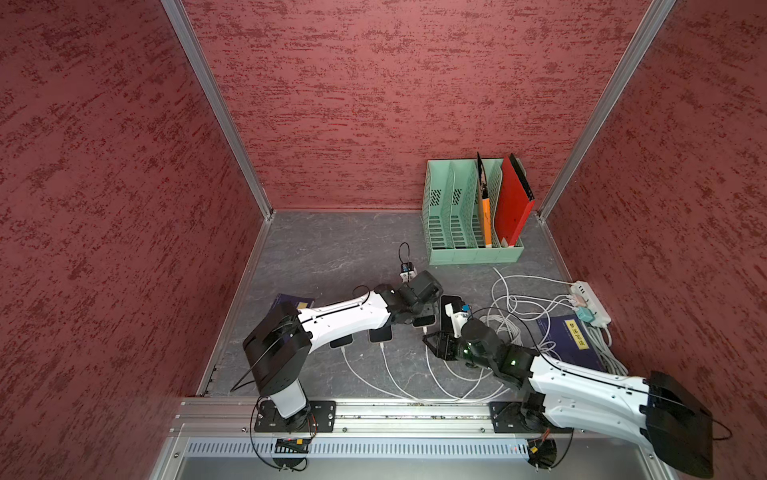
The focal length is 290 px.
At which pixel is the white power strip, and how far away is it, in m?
(601, 317), 0.901 m
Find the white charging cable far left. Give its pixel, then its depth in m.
(354, 372), 0.827 m
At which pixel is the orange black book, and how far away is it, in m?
(485, 207), 0.864 m
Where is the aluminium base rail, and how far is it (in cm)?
(203, 442), 71.8 cm
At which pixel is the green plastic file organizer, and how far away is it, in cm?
(453, 231), 115.6 cm
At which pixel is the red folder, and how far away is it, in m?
(517, 208), 0.866 m
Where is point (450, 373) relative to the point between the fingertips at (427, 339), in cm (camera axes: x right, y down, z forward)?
6.7, 9.9, 1.4
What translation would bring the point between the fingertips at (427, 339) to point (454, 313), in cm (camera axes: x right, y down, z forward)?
6.5, -8.8, -5.2
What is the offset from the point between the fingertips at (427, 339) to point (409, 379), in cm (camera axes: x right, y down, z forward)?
-5.1, 11.6, 1.1
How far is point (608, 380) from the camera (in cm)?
49.3
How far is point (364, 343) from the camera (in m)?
0.880
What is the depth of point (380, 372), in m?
0.828
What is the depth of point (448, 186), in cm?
108.4
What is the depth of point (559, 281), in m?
1.020
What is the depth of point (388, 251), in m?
1.107
